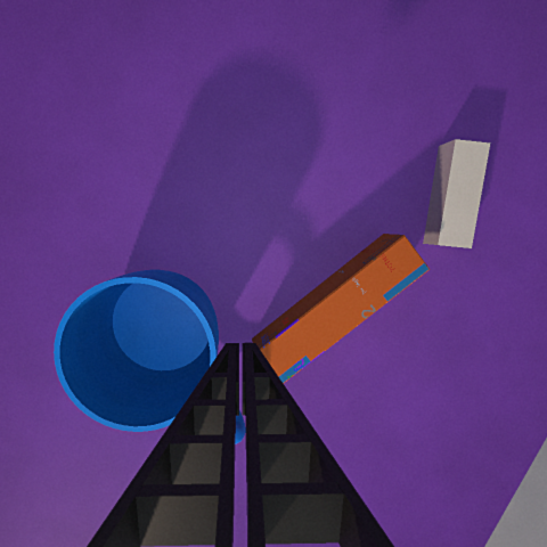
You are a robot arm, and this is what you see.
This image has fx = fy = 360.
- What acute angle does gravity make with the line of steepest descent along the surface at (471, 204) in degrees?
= 90
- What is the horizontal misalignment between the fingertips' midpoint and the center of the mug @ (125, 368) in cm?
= 5.2
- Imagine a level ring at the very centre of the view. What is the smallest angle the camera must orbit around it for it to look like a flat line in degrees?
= 81
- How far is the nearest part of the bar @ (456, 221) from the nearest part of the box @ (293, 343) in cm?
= 1.7
